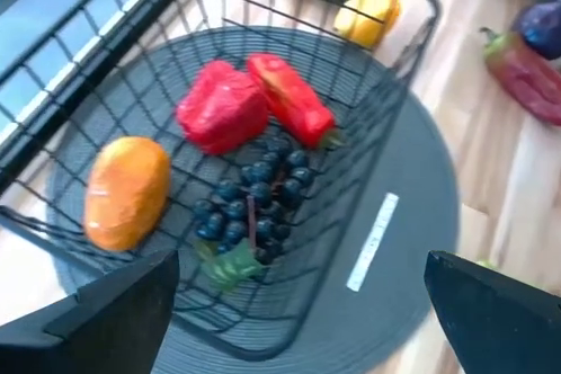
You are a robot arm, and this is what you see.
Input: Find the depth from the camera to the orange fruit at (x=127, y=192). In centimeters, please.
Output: Close to 26.2 centimeters.
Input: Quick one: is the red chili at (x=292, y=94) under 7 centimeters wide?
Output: Yes.
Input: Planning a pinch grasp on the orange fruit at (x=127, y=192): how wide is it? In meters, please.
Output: About 0.058 meters across.
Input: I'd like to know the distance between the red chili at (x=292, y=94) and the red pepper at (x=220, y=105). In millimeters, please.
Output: Straight line: 70 millimeters.
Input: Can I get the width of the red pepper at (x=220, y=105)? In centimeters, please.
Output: Maybe 7.0 centimeters.
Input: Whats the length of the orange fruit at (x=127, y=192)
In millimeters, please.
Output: Somewhere around 88 millimeters.
